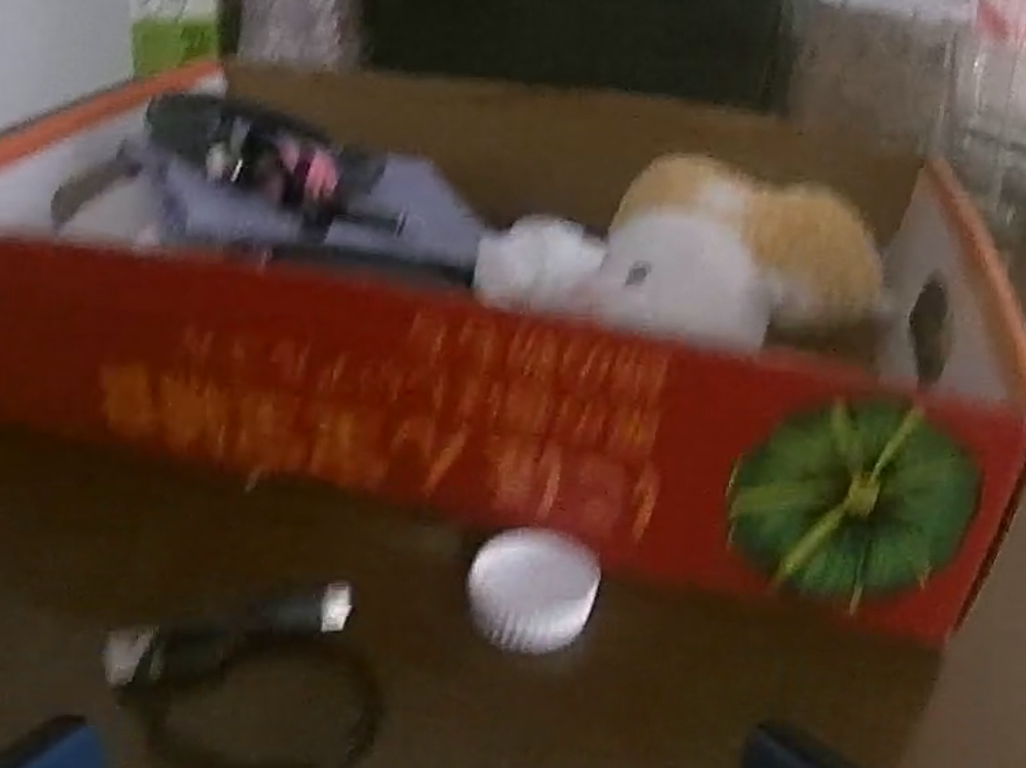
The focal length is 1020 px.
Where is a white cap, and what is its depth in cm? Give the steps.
Pixel: (532, 584)
Edges: (470, 577), (593, 608)
Apparent size = √((593 - 470)² + (608 - 577)²) = 127 px
Real size ≈ 3.0 cm
Distance = focal length × real size / apparent size = 1020 × 3.0 / 127 = 24.1 cm
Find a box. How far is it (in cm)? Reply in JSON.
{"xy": [859, 484], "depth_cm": 21.9}
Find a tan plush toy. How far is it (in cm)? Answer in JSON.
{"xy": [821, 268], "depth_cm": 34.3}
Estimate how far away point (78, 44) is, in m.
0.865
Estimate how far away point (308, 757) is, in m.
0.210
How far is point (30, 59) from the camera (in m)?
0.892
